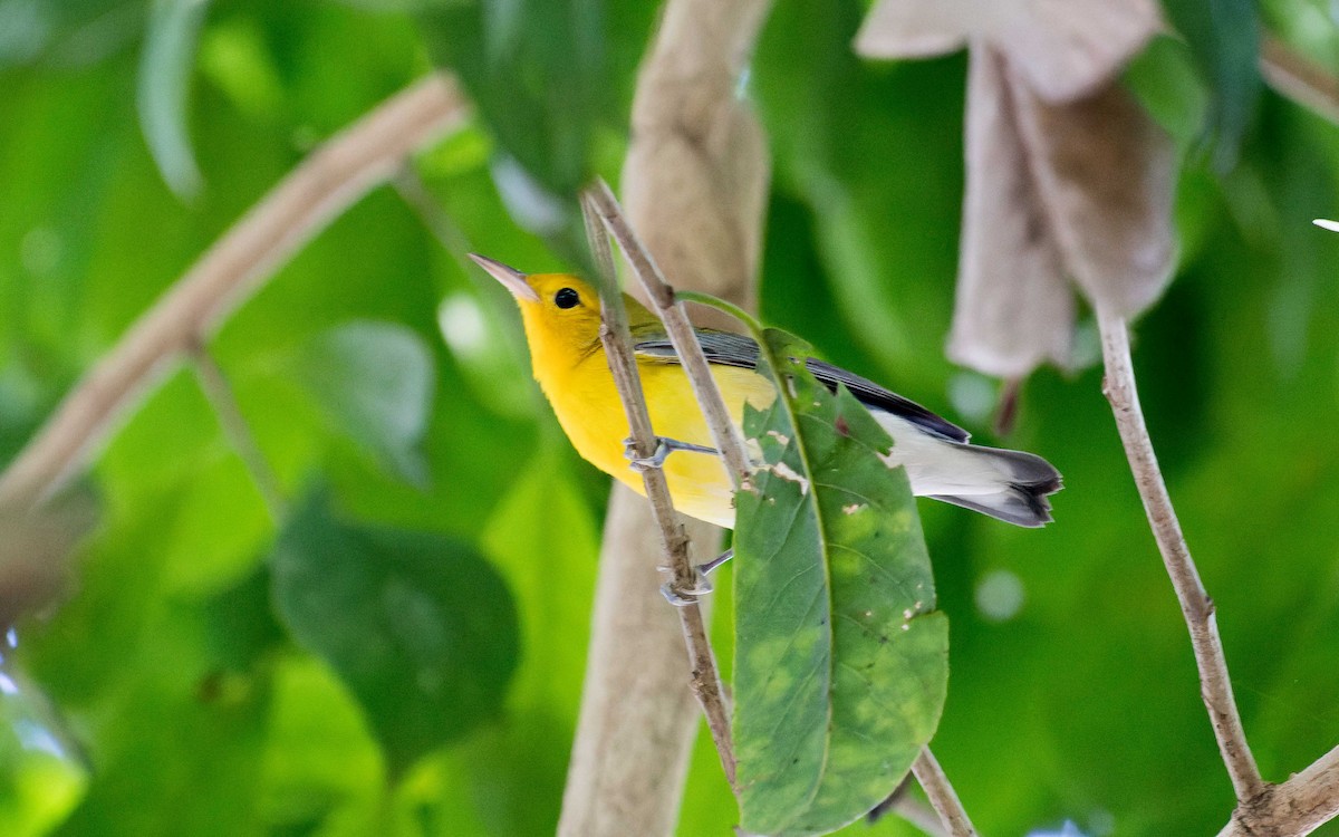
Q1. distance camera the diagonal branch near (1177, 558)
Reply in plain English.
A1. The distance from the camera to the diagonal branch near (1177, 558) is 37.8 cm.

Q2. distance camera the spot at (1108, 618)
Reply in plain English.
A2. The distance from the camera to the spot at (1108, 618) is 57.0 cm.

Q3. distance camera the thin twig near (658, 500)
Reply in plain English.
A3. The distance from the camera to the thin twig near (658, 500) is 38.4 cm.

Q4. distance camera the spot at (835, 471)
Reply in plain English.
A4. The distance from the camera to the spot at (835, 471) is 37.1 cm.

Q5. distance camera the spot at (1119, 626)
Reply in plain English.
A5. The distance from the camera to the spot at (1119, 626) is 56.8 cm.

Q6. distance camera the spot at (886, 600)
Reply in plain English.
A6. The distance from the camera to the spot at (886, 600) is 36.2 cm.

